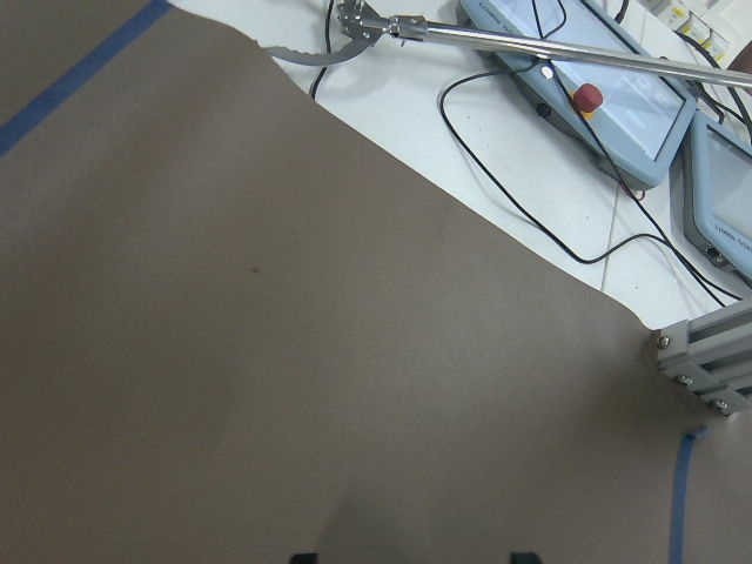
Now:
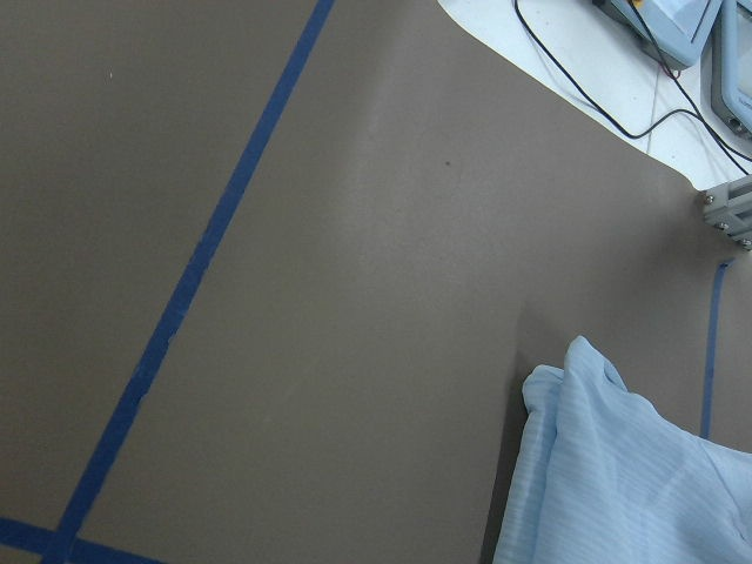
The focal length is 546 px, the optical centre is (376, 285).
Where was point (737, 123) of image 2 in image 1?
[716, 254]
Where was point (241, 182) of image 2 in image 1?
out of view
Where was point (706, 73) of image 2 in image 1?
[677, 196]
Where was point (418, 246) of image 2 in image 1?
[166, 394]
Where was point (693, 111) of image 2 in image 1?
[660, 236]
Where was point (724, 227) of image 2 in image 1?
[687, 382]
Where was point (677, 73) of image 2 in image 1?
[641, 194]
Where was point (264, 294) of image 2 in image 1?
out of view
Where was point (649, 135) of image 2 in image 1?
[605, 261]
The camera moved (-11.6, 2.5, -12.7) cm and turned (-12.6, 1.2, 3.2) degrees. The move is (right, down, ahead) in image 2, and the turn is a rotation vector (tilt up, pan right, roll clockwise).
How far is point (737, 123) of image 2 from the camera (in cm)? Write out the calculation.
In image 1: (716, 254)
Lens distortion: small
With the camera's turn undone = (716, 254) rotated by (12.6, -1.2, -3.2) degrees = (708, 112)
Disparity in x = 708 - 737 = -29 px
Pixels from centre = 708 - 376 = 332 px
Depth = (focal length * move right - pixels from centre * move ahead) / disparity = (546 * (-11.6) - 332 * (-12.7)) / (-29) = (-6333.6 - (-4216.4)) / (-29) = -2117.2 / (-29) = 73.0 cm
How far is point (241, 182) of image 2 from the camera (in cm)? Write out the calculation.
In image 1: out of view, so can't triangulate
Estimated depth ~ 31.1 cm
